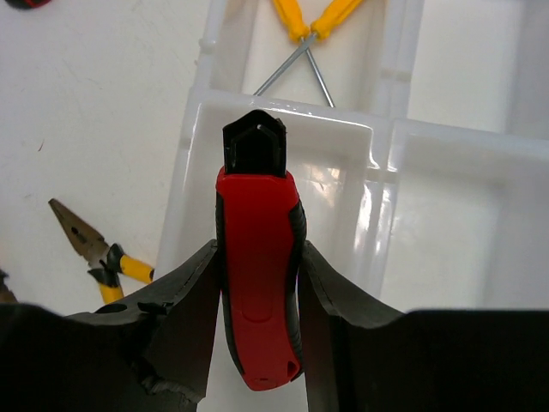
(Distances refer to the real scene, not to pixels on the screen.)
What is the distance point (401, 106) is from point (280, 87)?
0.385 feet

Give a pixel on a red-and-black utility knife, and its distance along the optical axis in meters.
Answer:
[257,283], 0.126 meters

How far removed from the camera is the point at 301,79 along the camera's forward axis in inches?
11.01

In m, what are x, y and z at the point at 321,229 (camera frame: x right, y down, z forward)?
(0.037, 0.015, 0.271)

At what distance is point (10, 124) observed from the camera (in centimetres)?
29.9

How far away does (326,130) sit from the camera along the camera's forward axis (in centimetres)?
20.2

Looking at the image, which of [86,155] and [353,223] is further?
[86,155]

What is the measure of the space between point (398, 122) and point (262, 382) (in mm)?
153

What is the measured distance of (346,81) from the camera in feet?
0.904

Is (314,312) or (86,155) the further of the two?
(86,155)

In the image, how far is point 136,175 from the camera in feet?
0.942

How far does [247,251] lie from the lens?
0.390 ft

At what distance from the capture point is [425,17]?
27.6cm

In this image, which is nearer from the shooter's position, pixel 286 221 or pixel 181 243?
pixel 286 221

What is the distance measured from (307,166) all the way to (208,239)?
3.90 inches

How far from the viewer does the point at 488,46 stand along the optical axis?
269 mm

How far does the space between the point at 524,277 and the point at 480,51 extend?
0.591 feet

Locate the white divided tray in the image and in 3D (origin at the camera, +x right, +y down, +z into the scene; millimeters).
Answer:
(193,172), at (-49, -23, 202)

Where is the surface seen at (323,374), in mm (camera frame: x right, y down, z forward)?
(10, 35, 71)
